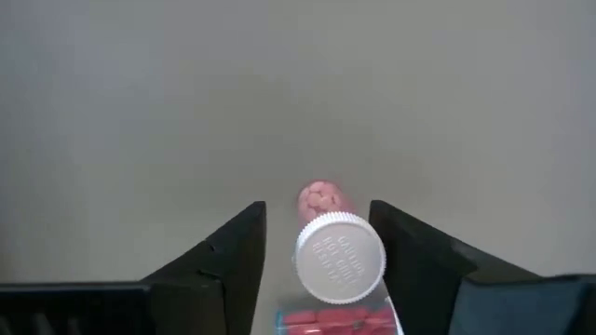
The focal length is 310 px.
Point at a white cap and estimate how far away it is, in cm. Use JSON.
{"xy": [340, 250], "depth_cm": 8.3}
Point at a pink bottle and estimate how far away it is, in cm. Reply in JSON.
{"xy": [321, 198], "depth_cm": 14.1}
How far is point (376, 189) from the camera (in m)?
0.150
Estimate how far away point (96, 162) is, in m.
0.149
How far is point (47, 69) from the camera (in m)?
0.141
